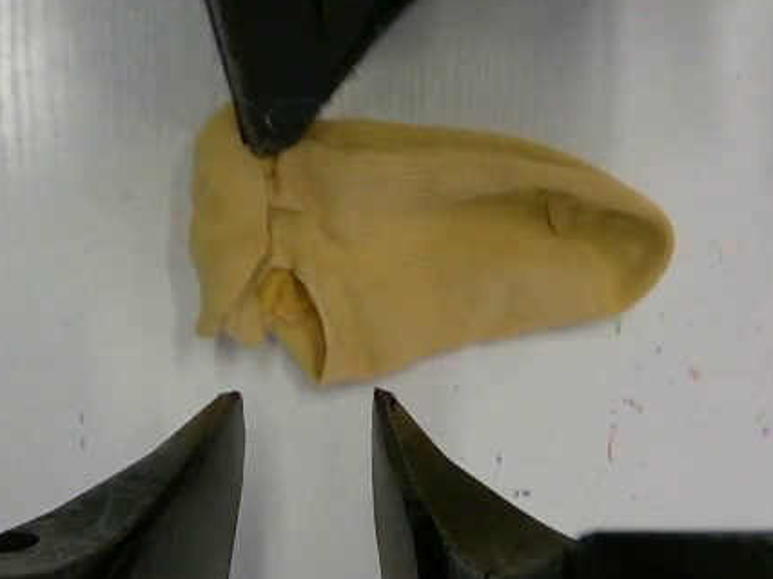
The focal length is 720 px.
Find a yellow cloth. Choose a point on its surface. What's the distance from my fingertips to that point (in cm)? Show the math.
Where the fingertips would meet: at (304, 411), depth ~ 14.9 cm
Yellow cloth: at (381, 245), depth ~ 21.7 cm
Forward = object depth - fingertip depth = 21.7 - 14.9 = 6.8 cm
Right of the fingertips ~ 2.1 cm
Down from the fingertips ~ -4.2 cm
Distance = sqrt(forward**2 + right**2 + down**2) = sqrt(6.8**2 + 2.1**2 + (-4.2)**2) = 8.3 cm
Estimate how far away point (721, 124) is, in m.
0.251
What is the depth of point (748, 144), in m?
0.255
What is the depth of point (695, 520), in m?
0.269
